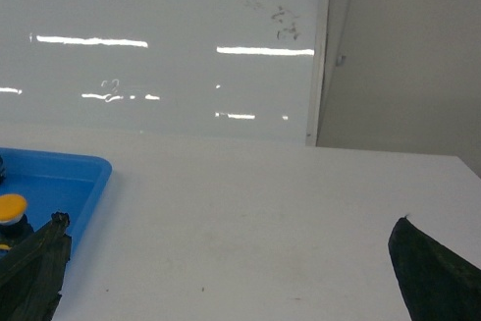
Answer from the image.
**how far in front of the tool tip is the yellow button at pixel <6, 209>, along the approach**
roughly 23.1 cm

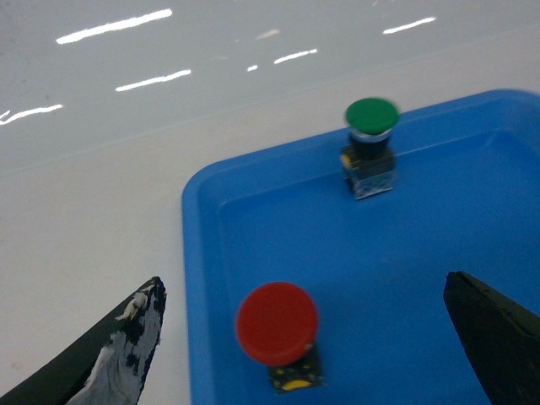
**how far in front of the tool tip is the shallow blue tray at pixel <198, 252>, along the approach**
roughly 13.3 cm

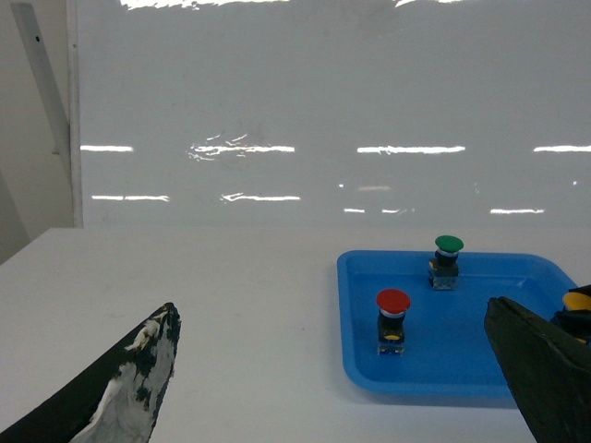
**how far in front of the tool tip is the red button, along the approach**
roughly 24.1 cm

